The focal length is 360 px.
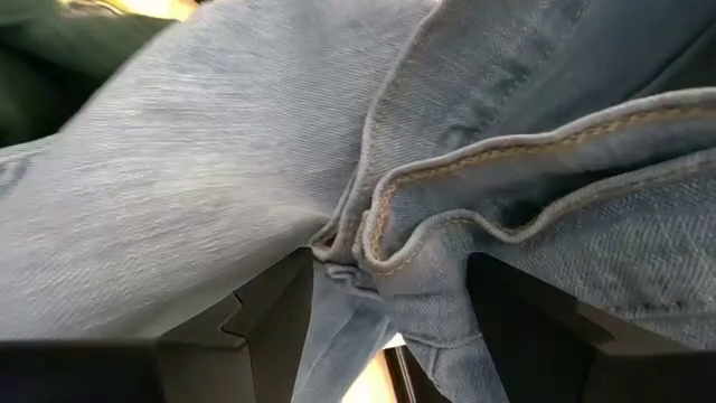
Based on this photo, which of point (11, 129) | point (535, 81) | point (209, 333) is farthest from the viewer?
point (11, 129)

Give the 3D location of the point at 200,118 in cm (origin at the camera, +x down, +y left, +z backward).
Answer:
(-2.8, 5.2, -11.7)

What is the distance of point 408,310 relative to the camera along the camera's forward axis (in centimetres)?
10.8

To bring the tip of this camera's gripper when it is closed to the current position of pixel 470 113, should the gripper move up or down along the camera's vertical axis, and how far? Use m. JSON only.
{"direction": "up", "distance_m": 0.044}

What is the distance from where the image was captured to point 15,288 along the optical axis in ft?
0.313

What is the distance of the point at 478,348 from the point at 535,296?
3.8 cm

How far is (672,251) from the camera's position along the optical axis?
0.246 feet

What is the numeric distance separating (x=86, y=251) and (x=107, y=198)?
0.051 ft

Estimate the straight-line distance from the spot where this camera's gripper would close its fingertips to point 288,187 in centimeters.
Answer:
4.2

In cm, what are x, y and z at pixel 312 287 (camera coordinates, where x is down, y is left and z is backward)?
(2.4, 1.4, -10.4)

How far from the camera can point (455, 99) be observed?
0.100m

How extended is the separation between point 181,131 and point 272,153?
0.029 meters

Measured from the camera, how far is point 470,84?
0.319 feet

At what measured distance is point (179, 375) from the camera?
0.039m

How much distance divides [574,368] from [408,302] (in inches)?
2.01

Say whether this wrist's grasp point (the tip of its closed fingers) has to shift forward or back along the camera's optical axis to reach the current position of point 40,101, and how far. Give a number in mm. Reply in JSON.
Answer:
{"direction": "forward", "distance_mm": 39}

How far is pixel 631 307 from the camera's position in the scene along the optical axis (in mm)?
82

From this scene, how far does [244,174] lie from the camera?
0.375ft

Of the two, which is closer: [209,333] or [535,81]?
[209,333]

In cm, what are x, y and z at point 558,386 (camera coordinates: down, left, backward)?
(3.4, -3.7, -6.7)

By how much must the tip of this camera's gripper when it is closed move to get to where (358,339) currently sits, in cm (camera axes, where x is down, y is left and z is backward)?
(2.8, 1.1, -1.4)

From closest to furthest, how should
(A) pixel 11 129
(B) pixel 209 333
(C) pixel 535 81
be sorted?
(B) pixel 209 333 → (C) pixel 535 81 → (A) pixel 11 129

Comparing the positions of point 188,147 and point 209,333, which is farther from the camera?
point 188,147

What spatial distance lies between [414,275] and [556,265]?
0.120 ft

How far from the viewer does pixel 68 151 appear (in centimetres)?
10.7

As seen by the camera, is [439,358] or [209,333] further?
[439,358]

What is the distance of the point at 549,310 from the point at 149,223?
0.341ft
